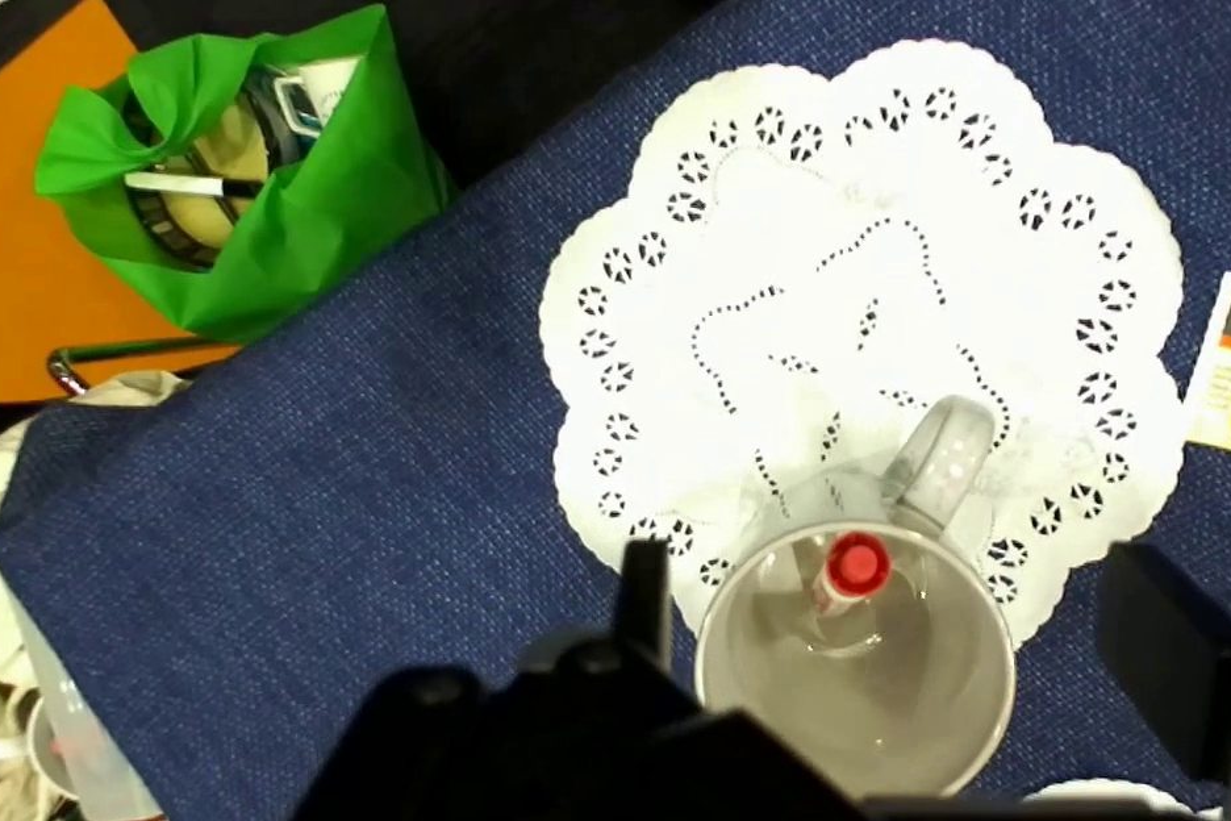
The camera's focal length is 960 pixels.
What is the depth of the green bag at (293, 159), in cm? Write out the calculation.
Actual span ≈ 33.4 cm
Edges: (79, 241), (413, 114)
Span in pixels = √((413 - 79)² + (241 - 114)²) = 357 px
Distance from the camera = focal length · actual span / span in pixels = 960 · 33.4 / 357 = 89.8 cm
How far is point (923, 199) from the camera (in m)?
0.366
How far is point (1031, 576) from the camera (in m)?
0.382
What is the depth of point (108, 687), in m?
0.437
